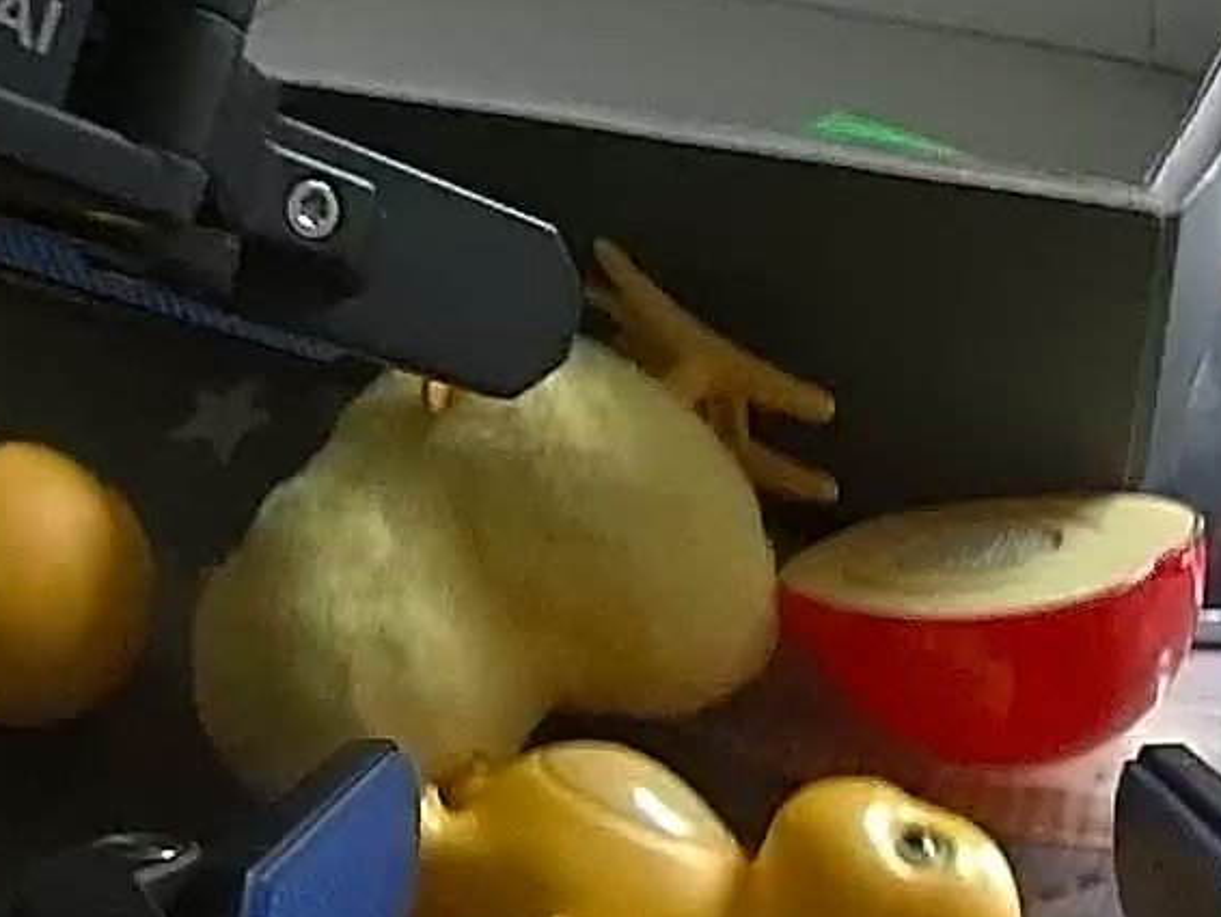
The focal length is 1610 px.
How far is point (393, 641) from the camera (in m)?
0.196
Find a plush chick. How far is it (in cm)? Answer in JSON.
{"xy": [488, 575], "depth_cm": 20.5}
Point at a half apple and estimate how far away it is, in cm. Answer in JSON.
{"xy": [995, 628], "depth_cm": 19.6}
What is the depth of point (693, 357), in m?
0.236
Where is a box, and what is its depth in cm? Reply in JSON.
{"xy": [769, 229], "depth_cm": 23.5}
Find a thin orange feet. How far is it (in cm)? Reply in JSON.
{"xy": [715, 370], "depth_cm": 23.5}
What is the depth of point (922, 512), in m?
0.254
